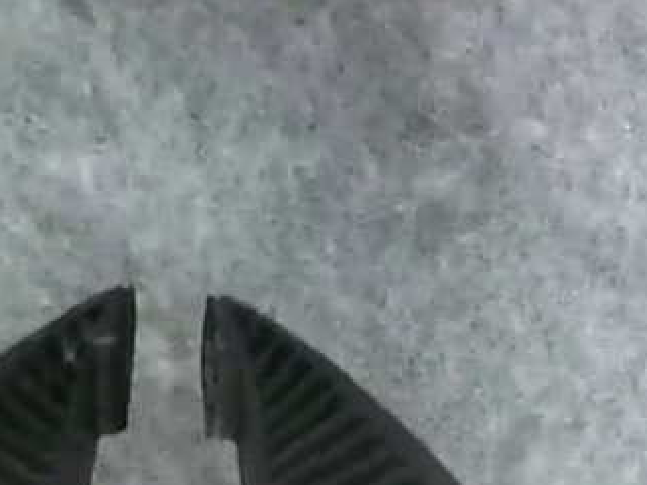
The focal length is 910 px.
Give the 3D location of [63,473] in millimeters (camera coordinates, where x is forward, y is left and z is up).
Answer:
(98, 28, -24)

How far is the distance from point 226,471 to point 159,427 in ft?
0.051

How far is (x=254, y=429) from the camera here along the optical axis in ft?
0.347

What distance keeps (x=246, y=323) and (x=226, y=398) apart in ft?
0.034

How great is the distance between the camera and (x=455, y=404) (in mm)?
174

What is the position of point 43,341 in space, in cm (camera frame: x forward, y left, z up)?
(11.2, 3.5, -1.2)

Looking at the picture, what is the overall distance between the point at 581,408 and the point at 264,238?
0.241 feet

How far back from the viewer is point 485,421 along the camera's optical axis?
0.178 metres

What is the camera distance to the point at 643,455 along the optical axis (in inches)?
7.60

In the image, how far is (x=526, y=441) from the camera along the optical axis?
182 millimetres

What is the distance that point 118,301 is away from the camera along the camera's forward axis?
0.121 meters

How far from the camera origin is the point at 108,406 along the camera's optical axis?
0.115 meters

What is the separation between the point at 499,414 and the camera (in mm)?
179

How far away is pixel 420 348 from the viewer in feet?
0.559

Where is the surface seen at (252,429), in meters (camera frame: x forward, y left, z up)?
(0.106, 0.008, -0.021)
